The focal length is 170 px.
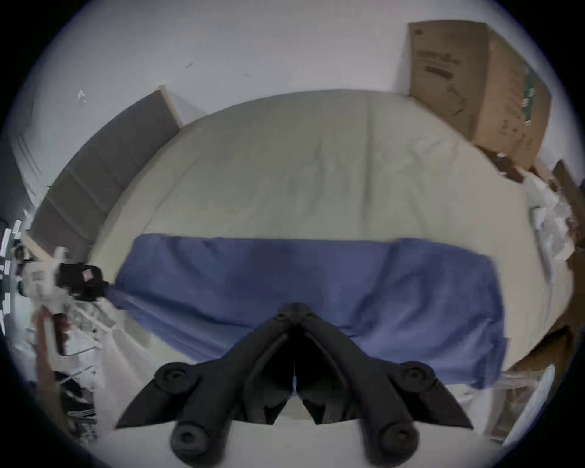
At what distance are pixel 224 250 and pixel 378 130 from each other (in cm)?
45.3

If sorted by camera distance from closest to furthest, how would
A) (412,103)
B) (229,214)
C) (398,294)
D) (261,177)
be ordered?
(398,294) < (229,214) < (261,177) < (412,103)

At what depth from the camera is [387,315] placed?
15.4cm

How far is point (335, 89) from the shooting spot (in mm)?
705

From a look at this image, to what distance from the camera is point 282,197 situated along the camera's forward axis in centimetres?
27.4

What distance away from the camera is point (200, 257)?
0.778 ft

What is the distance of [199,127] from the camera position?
0.69m

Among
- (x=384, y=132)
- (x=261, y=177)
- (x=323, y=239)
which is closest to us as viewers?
(x=323, y=239)

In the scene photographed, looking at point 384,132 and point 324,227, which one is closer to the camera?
point 324,227

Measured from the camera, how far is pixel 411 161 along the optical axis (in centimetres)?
27.8

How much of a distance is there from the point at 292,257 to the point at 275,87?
1.02 metres

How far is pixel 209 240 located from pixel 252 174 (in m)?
0.16

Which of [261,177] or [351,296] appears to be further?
[261,177]

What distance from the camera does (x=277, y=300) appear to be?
0.610 feet

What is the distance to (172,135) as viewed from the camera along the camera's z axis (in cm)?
83.7

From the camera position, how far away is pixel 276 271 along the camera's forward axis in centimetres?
20.6

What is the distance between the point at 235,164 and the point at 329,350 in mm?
400

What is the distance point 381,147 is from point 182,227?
1.448 ft

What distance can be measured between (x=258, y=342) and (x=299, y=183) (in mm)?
260

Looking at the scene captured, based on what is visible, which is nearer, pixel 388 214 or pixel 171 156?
pixel 388 214

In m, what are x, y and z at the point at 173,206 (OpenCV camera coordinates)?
(-0.273, -0.064, 0.333)

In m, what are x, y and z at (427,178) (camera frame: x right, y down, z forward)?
(0.251, -0.104, 0.248)

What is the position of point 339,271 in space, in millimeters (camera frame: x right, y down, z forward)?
(55, 43, 192)
